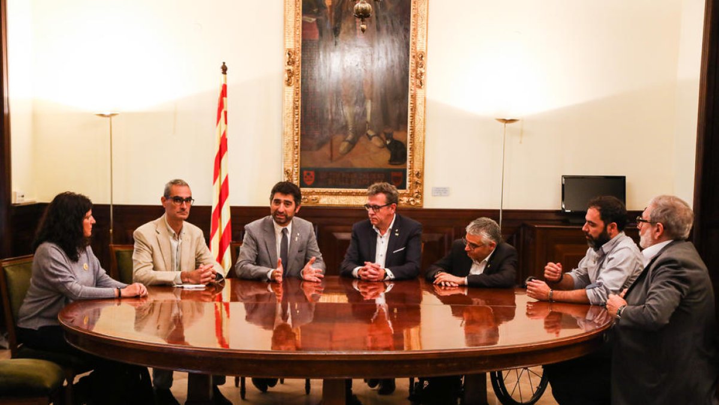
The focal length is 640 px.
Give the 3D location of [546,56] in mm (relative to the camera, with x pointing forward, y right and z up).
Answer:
(6211, 1799, 1409)

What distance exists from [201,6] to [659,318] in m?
4.96

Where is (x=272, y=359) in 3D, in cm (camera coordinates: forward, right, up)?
(231, -31, -56)

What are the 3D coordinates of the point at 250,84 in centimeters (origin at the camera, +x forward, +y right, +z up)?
(618, -104, 113)

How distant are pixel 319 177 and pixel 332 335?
3726 mm

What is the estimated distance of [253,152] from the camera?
6223 mm

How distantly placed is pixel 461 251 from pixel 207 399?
74.1 inches

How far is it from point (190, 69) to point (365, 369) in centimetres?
455

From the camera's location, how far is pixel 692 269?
2.87 m

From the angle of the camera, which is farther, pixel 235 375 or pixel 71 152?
pixel 71 152

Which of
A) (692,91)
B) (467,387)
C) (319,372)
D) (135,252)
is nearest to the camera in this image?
(319,372)

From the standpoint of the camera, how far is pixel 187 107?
6184mm

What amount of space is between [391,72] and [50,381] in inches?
164

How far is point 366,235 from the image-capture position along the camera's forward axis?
4.43m

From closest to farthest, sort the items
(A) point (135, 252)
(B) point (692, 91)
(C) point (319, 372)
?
(C) point (319, 372)
(A) point (135, 252)
(B) point (692, 91)

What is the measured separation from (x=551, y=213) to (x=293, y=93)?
273cm

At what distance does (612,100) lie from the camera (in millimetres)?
6238

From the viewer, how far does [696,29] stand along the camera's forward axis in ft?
19.1

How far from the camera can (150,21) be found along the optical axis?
241 inches

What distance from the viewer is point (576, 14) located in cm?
619

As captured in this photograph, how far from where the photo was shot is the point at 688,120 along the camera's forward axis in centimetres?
596

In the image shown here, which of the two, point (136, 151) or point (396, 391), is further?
point (136, 151)

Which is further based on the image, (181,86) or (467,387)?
(181,86)
